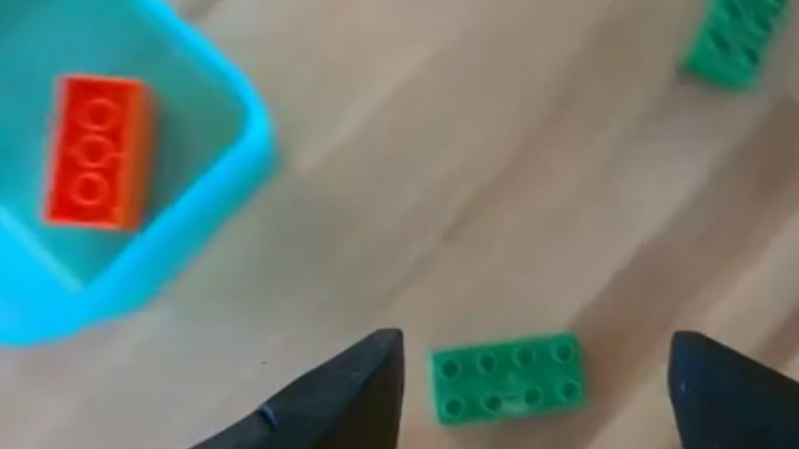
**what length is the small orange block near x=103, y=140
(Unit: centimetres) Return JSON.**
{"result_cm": 6.4}

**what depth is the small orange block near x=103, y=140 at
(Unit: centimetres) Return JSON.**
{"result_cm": 26.7}

